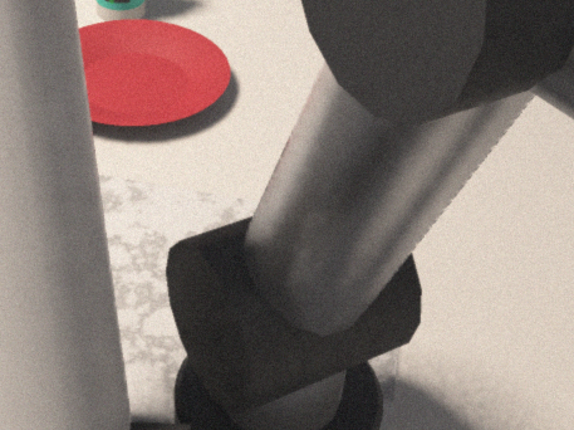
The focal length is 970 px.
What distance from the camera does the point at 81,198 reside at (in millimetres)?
405

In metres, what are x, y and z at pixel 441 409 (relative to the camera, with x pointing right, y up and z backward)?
(0.103, -0.130, -0.652)

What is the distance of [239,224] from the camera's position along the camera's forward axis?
531 mm

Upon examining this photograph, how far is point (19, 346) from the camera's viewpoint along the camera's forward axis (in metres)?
0.386

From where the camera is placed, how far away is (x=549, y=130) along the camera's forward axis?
2.984 ft

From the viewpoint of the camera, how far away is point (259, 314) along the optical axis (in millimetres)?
488

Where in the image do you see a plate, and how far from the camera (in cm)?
(150,72), 92.3 cm

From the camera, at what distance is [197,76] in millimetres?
918

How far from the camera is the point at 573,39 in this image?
0.957 feet

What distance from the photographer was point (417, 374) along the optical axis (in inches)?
26.52
